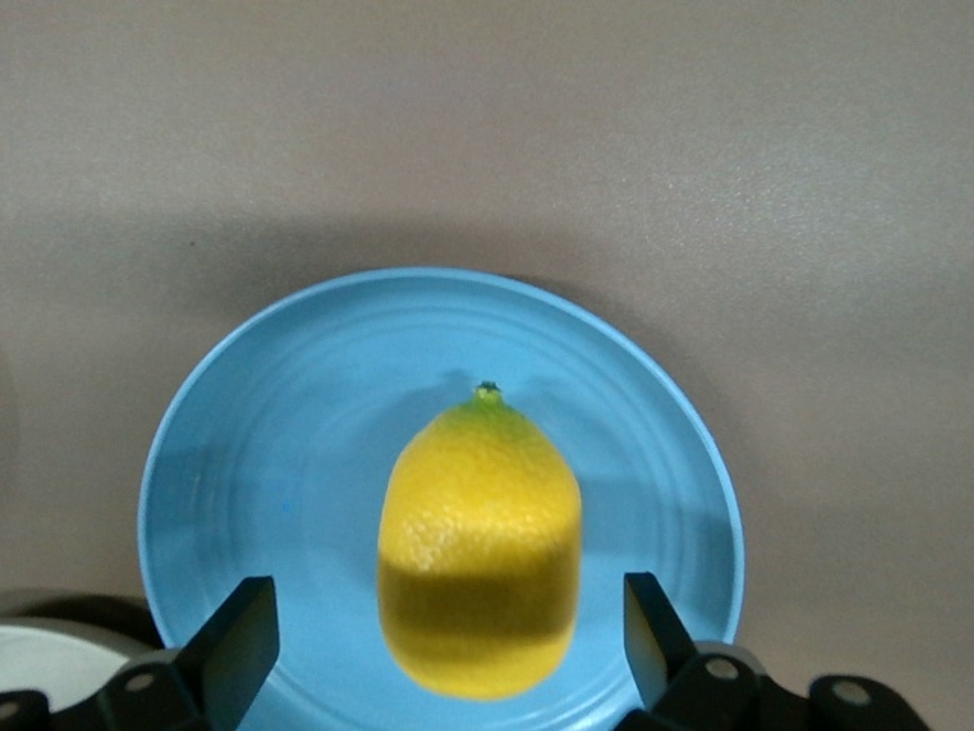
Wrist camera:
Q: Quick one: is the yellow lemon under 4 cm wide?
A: no
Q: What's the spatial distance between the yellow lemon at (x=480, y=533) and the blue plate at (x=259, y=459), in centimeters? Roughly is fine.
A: 9 cm
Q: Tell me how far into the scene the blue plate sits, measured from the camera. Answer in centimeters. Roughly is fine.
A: 20 cm
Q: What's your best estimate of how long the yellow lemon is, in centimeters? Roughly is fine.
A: 9 cm
